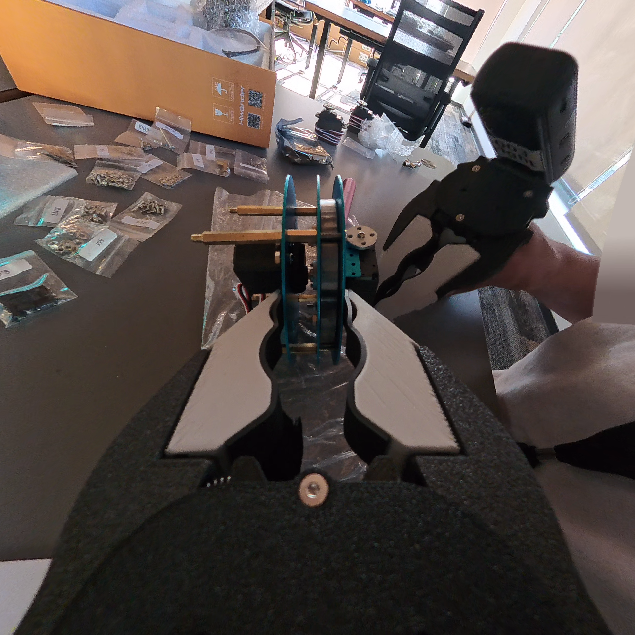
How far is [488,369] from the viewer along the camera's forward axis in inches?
10.39

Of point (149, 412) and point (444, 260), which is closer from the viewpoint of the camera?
point (149, 412)

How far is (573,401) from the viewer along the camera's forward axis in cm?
19.7

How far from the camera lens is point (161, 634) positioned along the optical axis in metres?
0.036

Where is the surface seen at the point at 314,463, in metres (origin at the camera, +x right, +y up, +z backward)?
(-0.002, -0.094, -0.171)

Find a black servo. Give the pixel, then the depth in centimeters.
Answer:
(268, 264), 13.7 centimeters

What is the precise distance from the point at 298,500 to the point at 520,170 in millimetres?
247

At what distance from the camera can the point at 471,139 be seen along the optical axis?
3.916m

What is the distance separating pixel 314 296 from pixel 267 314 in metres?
0.036

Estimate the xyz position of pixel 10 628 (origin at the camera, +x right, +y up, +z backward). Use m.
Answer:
(-0.123, -0.125, -0.107)

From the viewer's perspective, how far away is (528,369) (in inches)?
9.69

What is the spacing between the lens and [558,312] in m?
0.271

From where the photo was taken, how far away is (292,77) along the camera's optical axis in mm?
3015

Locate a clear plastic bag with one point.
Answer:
(230,275)

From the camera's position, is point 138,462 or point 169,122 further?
point 169,122

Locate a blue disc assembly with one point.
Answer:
[318,278]

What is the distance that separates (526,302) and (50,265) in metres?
2.233

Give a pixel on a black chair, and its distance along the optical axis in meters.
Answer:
(419,68), 1.665 meters

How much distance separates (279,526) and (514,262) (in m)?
0.263

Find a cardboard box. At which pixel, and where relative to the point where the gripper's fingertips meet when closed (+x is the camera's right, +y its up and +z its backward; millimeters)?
(137,68), offset (-203, 267, -149)

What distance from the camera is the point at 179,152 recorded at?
323 millimetres

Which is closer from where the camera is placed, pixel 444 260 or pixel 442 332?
pixel 444 260
